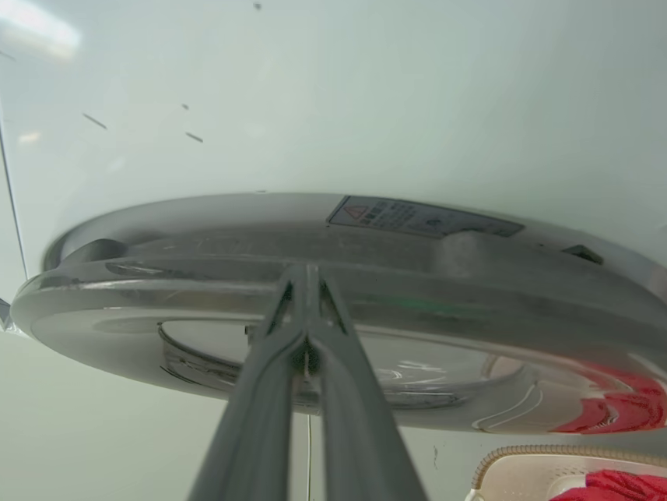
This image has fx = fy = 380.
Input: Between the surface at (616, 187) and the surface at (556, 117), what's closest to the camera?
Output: surface at (556, 117)
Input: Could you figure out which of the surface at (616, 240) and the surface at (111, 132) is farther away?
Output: surface at (616, 240)
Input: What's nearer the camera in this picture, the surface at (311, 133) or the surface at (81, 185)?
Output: surface at (311, 133)
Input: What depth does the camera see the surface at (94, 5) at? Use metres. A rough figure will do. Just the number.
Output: 0.09
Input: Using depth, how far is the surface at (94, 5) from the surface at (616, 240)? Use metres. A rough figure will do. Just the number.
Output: 0.20
